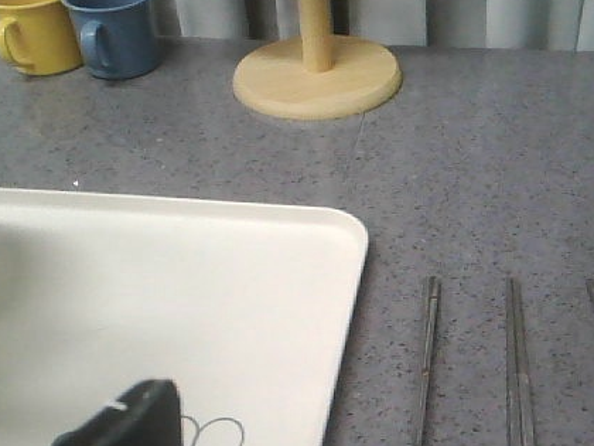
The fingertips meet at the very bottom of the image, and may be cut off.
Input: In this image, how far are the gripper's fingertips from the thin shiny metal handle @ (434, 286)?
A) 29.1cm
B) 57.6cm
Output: A)
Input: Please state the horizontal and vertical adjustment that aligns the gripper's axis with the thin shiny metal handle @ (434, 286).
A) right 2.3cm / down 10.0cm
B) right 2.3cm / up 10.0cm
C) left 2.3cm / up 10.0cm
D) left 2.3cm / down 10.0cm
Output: A)
